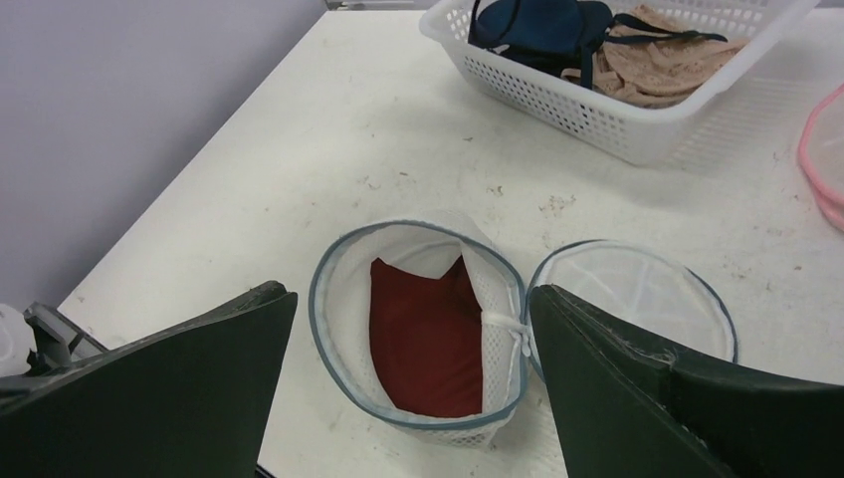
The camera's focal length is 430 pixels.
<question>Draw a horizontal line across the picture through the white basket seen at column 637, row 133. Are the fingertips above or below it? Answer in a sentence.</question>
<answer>In the picture, the fingertips are below the white basket seen at column 637, row 133.</answer>
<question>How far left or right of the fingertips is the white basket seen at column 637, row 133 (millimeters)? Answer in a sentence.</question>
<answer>To be in line with the white basket seen at column 637, row 133, the fingertips should slide 199mm right.</answer>
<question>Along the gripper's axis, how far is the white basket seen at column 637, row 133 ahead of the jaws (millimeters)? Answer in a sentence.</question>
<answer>The fingertips would come level with the white basket seen at column 637, row 133 after a forward move of 236mm.</answer>
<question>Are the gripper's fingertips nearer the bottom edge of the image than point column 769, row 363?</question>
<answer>No.</answer>
